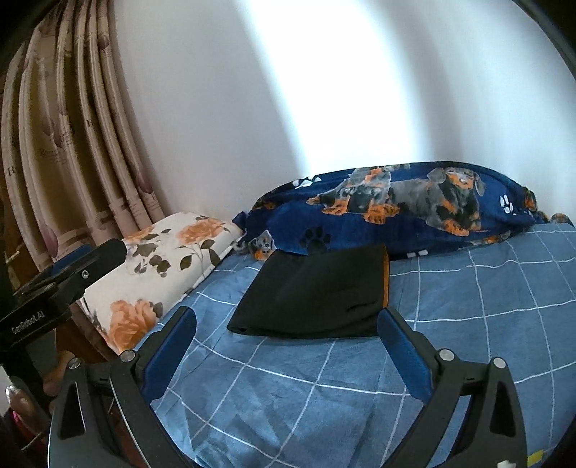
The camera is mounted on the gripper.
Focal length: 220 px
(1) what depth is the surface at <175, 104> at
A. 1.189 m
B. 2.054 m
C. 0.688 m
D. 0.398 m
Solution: C
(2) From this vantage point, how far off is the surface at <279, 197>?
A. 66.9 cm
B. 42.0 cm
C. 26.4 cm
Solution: A
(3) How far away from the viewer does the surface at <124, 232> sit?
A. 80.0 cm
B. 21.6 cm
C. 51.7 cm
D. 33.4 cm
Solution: A
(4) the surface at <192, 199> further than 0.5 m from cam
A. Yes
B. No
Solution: A
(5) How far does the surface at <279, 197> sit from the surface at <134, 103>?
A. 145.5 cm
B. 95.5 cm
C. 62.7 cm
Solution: B
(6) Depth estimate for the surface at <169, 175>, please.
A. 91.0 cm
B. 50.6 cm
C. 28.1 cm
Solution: A
